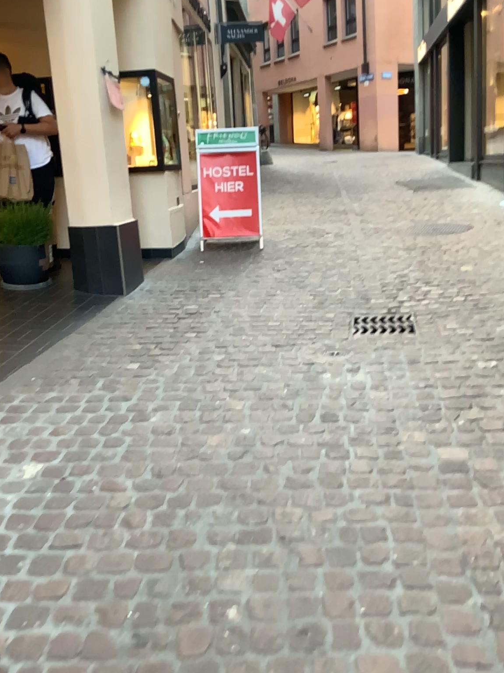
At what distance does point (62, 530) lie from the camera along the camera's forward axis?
2.25m

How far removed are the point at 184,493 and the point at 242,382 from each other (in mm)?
1049

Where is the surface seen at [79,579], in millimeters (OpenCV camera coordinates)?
(-491, 687, 2008)

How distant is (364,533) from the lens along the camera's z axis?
2.15 m

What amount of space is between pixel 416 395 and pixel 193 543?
1389 mm

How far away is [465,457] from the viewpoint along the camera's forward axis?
2554mm

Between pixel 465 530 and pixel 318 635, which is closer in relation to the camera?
pixel 318 635

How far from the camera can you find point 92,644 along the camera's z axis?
5.79 feet

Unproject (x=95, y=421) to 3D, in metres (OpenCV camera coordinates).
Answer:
(-0.68, 0.37, 3.03)

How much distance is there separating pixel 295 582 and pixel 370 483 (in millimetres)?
584

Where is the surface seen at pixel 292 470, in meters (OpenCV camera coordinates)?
(0.15, 0.49, 2.54)

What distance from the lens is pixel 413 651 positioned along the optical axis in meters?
1.69

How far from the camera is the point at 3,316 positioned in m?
4.60

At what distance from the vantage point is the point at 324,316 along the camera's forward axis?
4415mm

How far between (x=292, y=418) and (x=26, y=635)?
4.75ft

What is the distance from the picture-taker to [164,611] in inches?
73.3

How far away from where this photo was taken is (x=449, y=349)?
365 cm

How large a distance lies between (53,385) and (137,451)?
925 millimetres

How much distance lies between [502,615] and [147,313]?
3276mm
